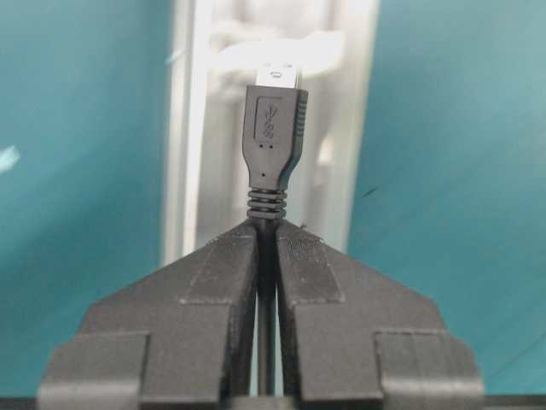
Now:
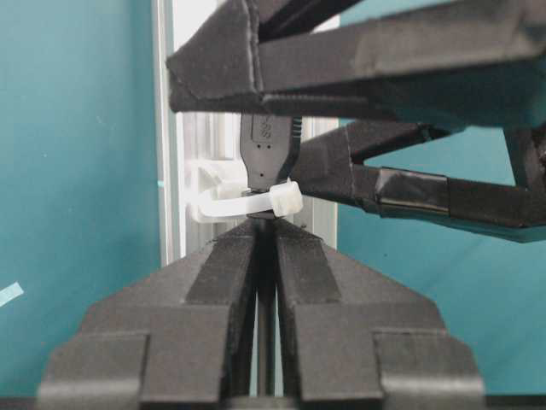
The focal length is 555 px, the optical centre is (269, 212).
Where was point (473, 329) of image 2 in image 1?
[476, 256]
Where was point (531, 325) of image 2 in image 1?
[533, 259]
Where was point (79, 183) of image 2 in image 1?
[83, 47]
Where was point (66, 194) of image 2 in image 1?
[68, 58]
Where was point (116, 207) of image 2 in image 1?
[121, 79]
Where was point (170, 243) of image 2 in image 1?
[178, 124]
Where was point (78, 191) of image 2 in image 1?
[81, 57]
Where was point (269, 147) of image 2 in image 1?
moved
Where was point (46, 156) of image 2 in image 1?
[48, 12]
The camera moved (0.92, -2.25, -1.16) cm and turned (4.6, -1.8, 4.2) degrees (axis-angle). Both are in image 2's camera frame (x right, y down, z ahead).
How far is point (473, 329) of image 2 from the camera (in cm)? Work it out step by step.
Match in image 1: (476, 256)
Lens distortion: small
With the camera's turn undone = (476, 256) rotated by (-4.6, 1.8, -4.2) degrees = (502, 286)
Shift in y = 286 - 329 = -43 px
Pixels from centre = 286 - 212 = 74 px
Depth = (focal length · move down - pixels from centre · move ahead) / shift = (555 · (-2.25) - 74 · (-1.16)) / (-43) = (-1248.75 - (-85.84)) / (-43) = -1162.91 / (-43) = 27.0 cm
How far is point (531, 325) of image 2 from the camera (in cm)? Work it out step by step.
Match in image 1: (533, 259)
Lens distortion: small
With the camera's turn undone = (533, 259) rotated by (-4.6, 1.8, -4.2) degrees = (562, 285)
Shift in y = 285 - 325 = -40 px
Pixels from centre = 285 - 212 = 73 px
Depth = (focal length · move down - pixels from centre · move ahead) / shift = (555 · (-2.25) - 73 · (-1.16)) / (-40) = (-1248.75 - (-84.68)) / (-40) = -1164.07 / (-40) = 29.1 cm
